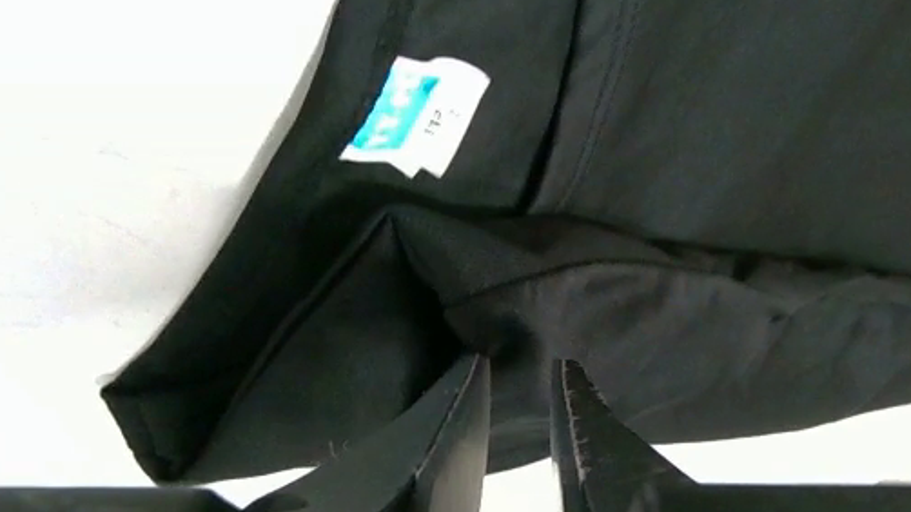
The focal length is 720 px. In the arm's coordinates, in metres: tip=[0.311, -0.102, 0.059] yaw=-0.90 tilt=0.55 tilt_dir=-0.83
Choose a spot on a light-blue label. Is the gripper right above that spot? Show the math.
Light-blue label: at (414, 115)
Spot straight below the gripper: (454, 282)
Gap right in the image ~ 0.003 m
Gap up in the image ~ 0.035 m
Image right, in the arm's axes = (cos(yaw), sin(yaw)) = (cos(-0.90), sin(-0.90)) = (0.622, -0.783)
Image up, in the arm's axes = (-sin(yaw), cos(yaw)) = (0.783, 0.622)
Move = gap right * image right + gap up * image up = 0.003 * (0.622, -0.783) + 0.035 * (0.783, 0.622) = (0.029, 0.019) m
New position = tip + move = (0.311, -0.102) + (0.029, 0.019) = (0.340, -0.083) m
Length of the move = sqrt(0.029**2 + 0.019**2) = 0.035 m
Lined up (within 0.02 m)? 0.035 >= 0.02, so no
